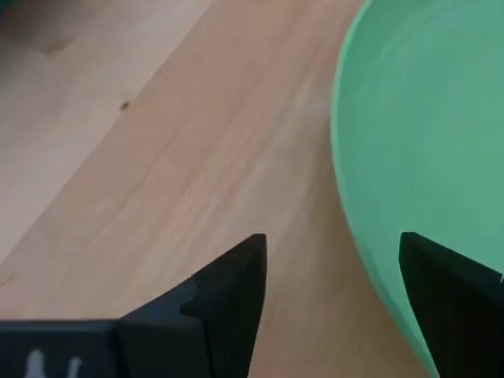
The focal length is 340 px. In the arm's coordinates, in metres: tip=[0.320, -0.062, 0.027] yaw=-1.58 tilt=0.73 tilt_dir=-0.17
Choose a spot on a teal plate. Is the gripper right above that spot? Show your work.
Teal plate: at (482, 99)
Where the gripper would land: (311, 268)
Error right in the picture: about 0.087 m
Error up in the picture: about 0.086 m
Picture right, in the arm's axes = (cos(yaw), sin(yaw)) = (cos(-1.58), sin(-1.58)) = (-0.009, -1.000)
Picture up, in the arm's axes = (-sin(yaw), cos(yaw)) = (1.000, -0.009)
Move = error right * picture right + error up * picture up = 0.087 * (-0.009, -1.000) + 0.086 * (1.000, -0.009) = (0.085, -0.088) m
New position = tip + move = (0.320, -0.062) + (0.085, -0.088) = (0.405, -0.150) m
Distance to move = sqrt(0.085^2 + (-0.088)^2) = 0.122 m
Lined up (within 0.02 m)? 0.122 >= 0.02, so no
